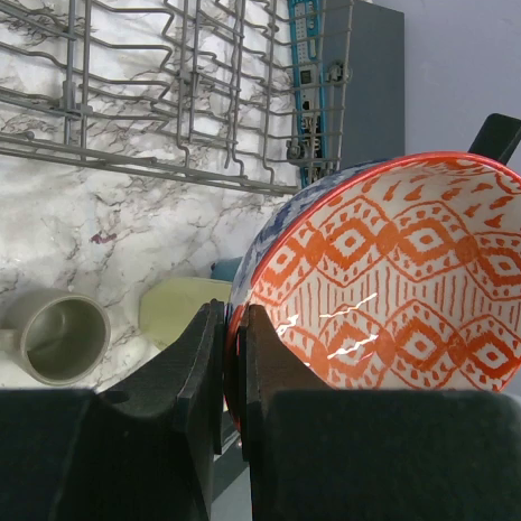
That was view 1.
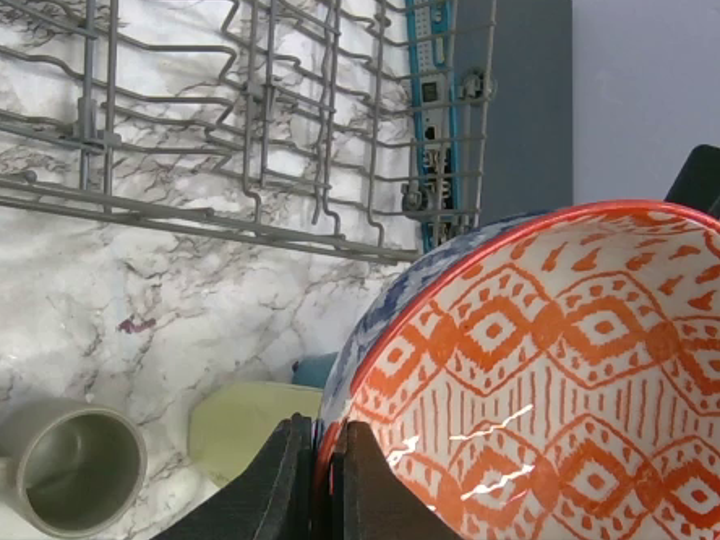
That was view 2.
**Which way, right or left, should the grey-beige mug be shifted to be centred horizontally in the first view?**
Right.

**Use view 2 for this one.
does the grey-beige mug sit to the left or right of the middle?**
Left.

